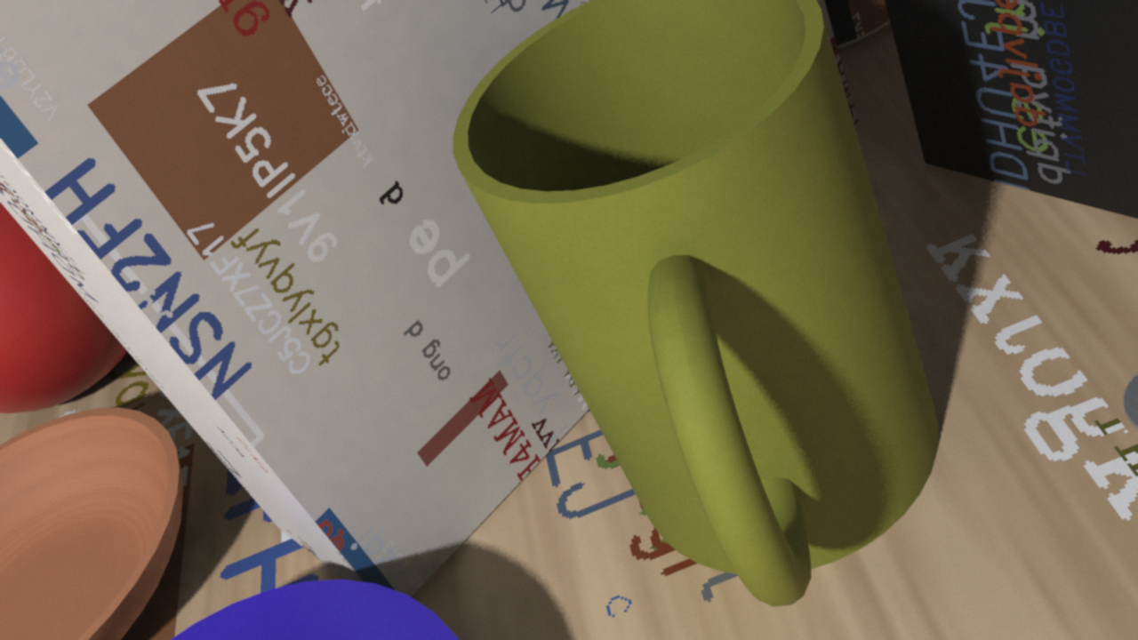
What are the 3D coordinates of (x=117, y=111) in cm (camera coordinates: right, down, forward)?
(-7.8, -3.6, 21.3)

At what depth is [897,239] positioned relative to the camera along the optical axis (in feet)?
1.037

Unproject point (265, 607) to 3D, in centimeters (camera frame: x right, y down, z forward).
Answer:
(-6.7, 6.3, 27.1)

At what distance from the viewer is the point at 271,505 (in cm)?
29.9

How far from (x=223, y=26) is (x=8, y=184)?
5.2cm

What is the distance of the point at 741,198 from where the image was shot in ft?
0.646

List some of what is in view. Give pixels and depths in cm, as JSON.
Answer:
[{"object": "mug", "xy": [729, 238], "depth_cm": 20.0}]

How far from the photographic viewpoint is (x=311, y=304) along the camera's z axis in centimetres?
24.9

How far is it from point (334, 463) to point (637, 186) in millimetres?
107

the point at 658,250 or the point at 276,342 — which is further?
the point at 276,342

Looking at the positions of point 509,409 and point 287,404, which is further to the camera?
point 509,409

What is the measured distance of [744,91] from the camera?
0.821ft

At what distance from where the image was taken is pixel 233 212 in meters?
0.233

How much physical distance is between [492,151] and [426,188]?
30 mm

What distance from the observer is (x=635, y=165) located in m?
0.265

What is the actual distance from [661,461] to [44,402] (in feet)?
0.772

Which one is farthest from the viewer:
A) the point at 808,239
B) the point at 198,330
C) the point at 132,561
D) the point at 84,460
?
the point at 84,460

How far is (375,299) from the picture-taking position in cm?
26.0
